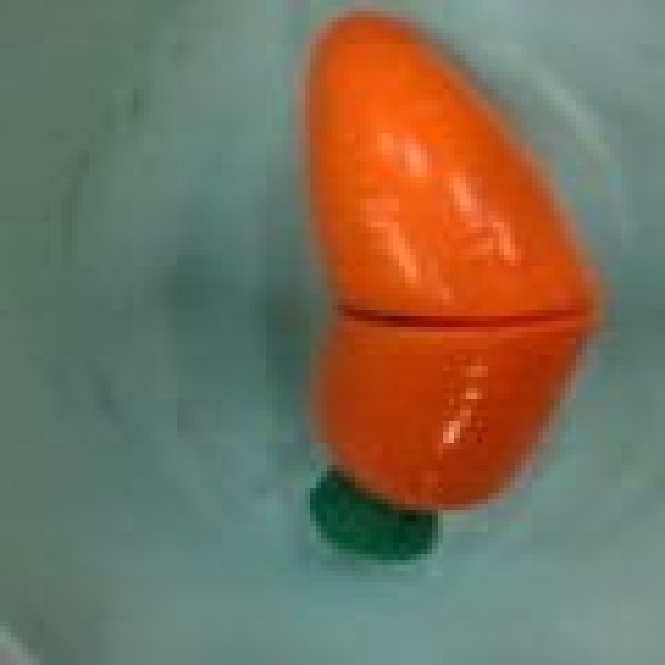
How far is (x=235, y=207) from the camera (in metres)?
0.127

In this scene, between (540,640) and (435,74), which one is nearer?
(435,74)

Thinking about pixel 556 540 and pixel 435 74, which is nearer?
pixel 435 74

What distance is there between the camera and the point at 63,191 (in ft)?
0.373

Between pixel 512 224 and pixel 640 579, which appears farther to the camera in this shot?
pixel 640 579

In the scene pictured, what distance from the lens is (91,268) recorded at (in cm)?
12.1

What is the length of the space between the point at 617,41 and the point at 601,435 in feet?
0.203

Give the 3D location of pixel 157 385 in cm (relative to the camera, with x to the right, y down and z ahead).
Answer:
(-3.2, 0.4, 13.2)

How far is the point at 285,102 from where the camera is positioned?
123 mm

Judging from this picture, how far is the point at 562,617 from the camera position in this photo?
13.2 cm

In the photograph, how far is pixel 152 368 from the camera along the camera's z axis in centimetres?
13.1

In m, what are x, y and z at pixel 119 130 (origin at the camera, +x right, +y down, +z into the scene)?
(-0.033, -0.032, 0.118)

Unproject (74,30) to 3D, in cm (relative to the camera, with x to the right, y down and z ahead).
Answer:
(-3.6, -4.2, 10.9)

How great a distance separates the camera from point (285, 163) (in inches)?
4.95

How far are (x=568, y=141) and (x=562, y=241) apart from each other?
2.8 centimetres

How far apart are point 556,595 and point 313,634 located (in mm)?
39

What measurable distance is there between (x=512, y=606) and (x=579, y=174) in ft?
0.228

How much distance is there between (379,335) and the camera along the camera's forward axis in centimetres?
10.9

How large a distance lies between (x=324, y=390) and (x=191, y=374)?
27mm

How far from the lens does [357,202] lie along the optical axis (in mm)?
107

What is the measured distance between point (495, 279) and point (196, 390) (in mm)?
55
